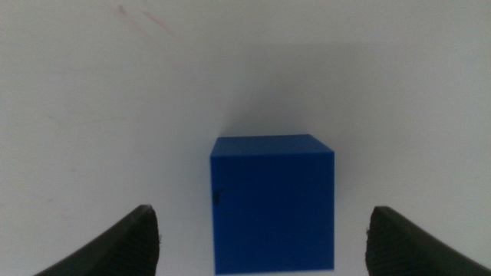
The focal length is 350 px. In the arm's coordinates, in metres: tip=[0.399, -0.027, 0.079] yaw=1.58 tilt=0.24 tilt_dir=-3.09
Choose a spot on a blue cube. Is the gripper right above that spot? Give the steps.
Blue cube: pixel (273, 169)
Spot straight below the gripper: (262, 208)
Offset right in the picture ≈ 0.004 m
Offset up in the picture ≈ 0.016 m
Picture right, in the arm's axes = (cos(yaw), sin(yaw)) = (cos(1.58), sin(1.58)) = (-0.009, 1.000)
Picture up, in the arm's axes = (-sin(yaw), cos(yaw)) = (-1.000, -0.009)
Move = offset right × picture right + offset up × picture up = 0.004 × (-0.009, 1.000) + 0.016 × (-1.000, -0.009) = (-0.016, 0.004) m
Target = tip + move = (0.399, -0.027) + (-0.016, 0.004) = (0.383, -0.023) m
Length of the move = √((-0.016)² + 0.004²) = 0.016 m
Lined up (within 0.02 m)? 0.016 < 0.02, so yes
